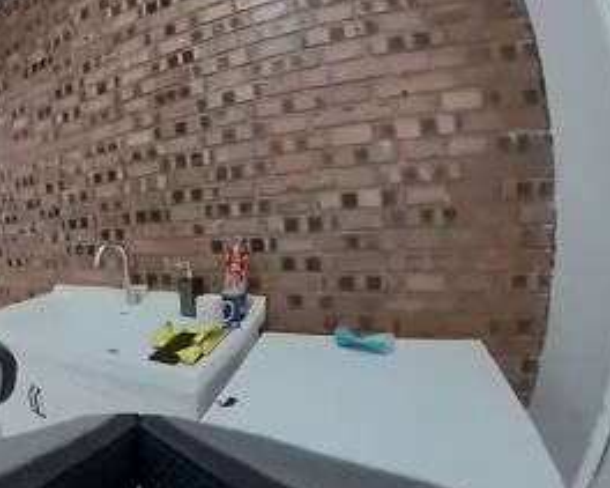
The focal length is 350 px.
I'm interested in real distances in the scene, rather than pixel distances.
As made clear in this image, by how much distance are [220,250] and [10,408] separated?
100.3 centimetres

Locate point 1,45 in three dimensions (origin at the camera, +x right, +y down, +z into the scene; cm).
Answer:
(-147.7, -111.5, 120.4)

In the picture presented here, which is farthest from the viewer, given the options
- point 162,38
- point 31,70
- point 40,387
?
point 31,70

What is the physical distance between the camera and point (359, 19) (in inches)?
39.12

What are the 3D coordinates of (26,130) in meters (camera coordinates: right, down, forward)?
(-1.266, -0.572, 1.247)

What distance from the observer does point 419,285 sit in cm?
108.4

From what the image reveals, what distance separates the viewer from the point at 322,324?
1150 millimetres

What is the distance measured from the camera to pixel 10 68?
1.22 meters

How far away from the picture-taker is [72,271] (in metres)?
1.31

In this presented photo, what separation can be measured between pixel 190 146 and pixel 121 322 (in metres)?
0.66

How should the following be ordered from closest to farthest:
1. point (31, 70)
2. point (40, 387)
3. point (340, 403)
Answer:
point (340, 403), point (40, 387), point (31, 70)

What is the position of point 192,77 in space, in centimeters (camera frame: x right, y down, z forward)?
(-34.3, -57.6, 109.5)

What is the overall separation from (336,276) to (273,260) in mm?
198

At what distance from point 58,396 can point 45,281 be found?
2.600ft

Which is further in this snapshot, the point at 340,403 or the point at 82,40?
the point at 82,40

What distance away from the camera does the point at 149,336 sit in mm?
942

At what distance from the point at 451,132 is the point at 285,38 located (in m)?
0.55

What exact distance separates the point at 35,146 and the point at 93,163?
1.318 feet

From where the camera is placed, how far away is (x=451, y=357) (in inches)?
35.50

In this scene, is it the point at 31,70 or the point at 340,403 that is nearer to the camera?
the point at 340,403

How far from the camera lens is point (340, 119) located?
1.05 metres

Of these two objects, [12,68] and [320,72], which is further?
[12,68]

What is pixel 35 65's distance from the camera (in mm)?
1188
